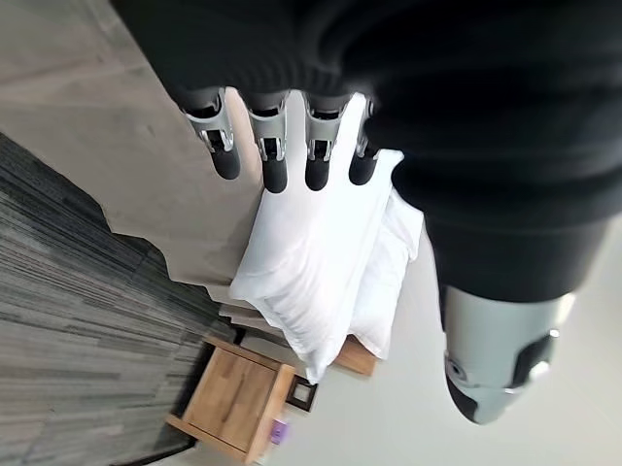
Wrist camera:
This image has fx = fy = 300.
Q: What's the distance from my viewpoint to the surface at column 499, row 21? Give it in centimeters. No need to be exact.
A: 4 cm
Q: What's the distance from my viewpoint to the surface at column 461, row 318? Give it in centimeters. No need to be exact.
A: 8 cm
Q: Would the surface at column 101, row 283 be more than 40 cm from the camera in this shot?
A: yes
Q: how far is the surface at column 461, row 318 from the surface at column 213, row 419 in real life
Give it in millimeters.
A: 1353 mm
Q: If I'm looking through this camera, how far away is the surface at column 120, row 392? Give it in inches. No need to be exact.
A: 39 in
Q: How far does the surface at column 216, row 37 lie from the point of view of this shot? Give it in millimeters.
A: 65 mm
